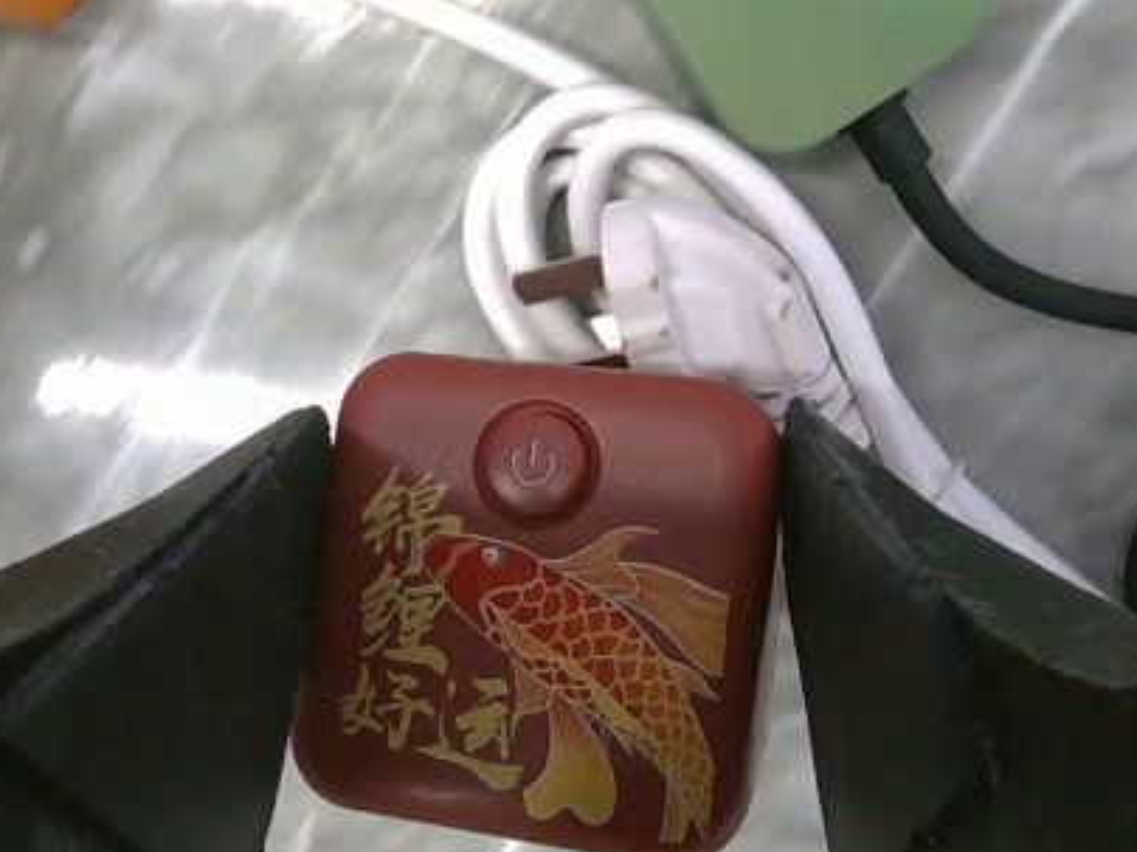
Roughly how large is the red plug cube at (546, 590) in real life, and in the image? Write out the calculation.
True size ≈ 5.4 cm
Edges: (511, 836), (578, 369)
Size in pixels = √((578 - 511)² + (836 - 369)²) = 472 px
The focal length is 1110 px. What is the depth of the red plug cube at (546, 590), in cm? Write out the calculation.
Distance from the camera = focal length · true size / size in pixels = 1110 · 5.4 / 472 = 12.7 cm
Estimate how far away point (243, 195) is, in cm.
20.7
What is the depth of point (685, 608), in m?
0.12
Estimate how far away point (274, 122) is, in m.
0.20
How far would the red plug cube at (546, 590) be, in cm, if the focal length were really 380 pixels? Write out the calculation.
Distance from the camera = focal length · true size / size in pixels = 380 · 5.4 / 472 = 4.3 cm
